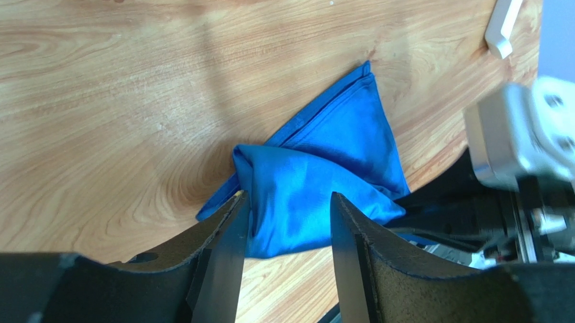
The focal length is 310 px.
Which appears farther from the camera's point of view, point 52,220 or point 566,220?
point 566,220

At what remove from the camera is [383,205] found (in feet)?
0.788

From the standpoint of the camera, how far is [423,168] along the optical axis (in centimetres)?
35.3

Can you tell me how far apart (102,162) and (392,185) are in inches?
9.48

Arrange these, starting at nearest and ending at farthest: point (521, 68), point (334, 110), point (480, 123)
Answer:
point (480, 123) < point (334, 110) < point (521, 68)

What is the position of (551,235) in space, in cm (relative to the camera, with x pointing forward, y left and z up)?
(17.6, -15.3, -4.3)

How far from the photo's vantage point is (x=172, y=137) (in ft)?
0.555

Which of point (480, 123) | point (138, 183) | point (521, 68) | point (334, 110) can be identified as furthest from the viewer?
point (521, 68)

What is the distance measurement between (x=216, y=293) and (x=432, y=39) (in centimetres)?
33.6

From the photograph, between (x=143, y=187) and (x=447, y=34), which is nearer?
(x=143, y=187)

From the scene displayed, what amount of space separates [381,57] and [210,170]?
18.3 cm

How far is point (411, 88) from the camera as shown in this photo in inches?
12.25

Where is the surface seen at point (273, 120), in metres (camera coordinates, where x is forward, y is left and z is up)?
(0.210, 0.009, 0.028)

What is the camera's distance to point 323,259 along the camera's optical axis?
10.44 inches

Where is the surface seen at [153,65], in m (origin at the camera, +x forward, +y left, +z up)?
(0.158, 0.068, 0.049)

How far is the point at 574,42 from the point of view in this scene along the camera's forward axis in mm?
547

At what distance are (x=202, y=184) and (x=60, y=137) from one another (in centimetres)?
7.3

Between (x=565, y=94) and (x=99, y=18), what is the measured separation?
0.208 meters

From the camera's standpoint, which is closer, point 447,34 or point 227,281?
point 227,281

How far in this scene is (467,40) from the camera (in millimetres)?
374

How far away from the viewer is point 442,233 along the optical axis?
214mm

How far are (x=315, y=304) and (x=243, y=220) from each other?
0.587ft

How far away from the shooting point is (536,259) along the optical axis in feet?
0.530
